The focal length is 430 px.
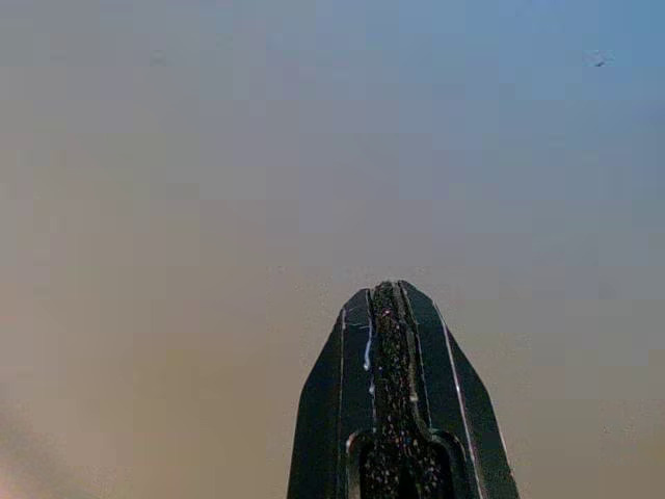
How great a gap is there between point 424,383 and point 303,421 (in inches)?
0.84

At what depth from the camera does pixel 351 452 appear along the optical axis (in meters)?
0.065

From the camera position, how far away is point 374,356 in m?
0.077

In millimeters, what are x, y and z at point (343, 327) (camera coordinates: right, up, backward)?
(2, -15, -82)

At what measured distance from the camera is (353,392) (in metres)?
0.072

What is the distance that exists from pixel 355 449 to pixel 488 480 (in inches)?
0.78

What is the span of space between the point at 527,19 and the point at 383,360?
17.3 centimetres

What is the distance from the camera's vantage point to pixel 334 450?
65mm

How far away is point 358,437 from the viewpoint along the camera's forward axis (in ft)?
0.217

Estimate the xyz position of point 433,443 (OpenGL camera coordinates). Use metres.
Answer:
(0.015, -0.029, -0.064)

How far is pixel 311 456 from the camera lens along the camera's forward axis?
65mm

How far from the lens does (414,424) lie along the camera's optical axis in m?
0.066

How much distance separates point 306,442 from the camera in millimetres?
67

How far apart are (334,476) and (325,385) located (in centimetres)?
1.6

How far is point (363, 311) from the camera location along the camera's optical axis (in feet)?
0.283

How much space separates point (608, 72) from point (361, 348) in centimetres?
18.7

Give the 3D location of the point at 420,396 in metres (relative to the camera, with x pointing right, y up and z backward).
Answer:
(0.014, -0.024, -0.069)
